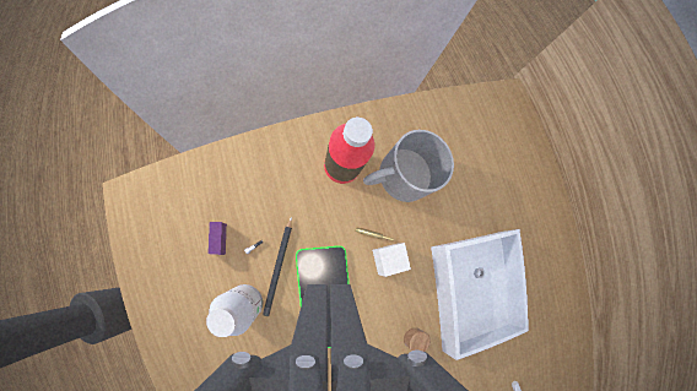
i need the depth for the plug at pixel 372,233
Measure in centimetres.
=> 42 centimetres
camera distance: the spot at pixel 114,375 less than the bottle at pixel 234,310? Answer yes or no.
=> no
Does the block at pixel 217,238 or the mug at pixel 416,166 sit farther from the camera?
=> the mug
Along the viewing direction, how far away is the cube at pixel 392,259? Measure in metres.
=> 0.38 metres
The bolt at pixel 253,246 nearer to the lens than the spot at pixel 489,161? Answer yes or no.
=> yes
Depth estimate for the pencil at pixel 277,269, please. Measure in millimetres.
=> 386 millimetres
